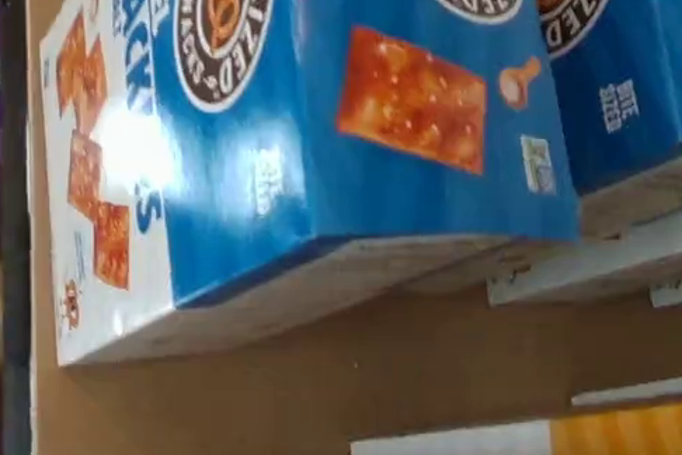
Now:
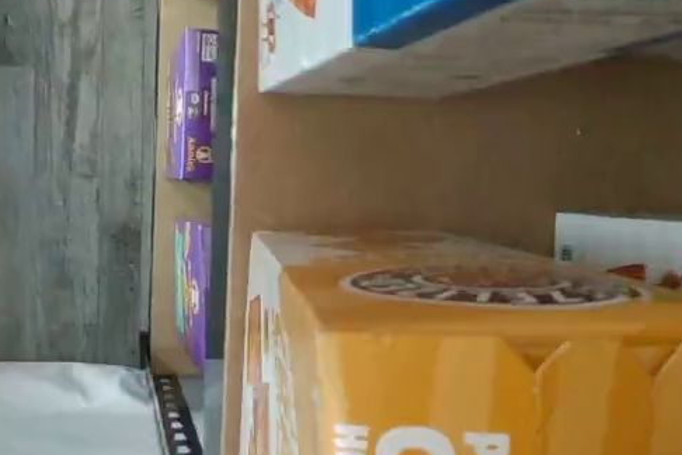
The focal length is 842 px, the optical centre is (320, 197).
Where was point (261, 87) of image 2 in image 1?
[61, 361]
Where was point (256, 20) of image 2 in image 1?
[51, 298]
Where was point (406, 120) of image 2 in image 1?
[205, 374]
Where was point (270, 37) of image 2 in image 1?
[71, 312]
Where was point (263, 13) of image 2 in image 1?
[60, 291]
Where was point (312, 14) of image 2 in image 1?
[124, 286]
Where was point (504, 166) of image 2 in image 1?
[299, 406]
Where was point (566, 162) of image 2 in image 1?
[351, 394]
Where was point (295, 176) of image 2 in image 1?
[103, 446]
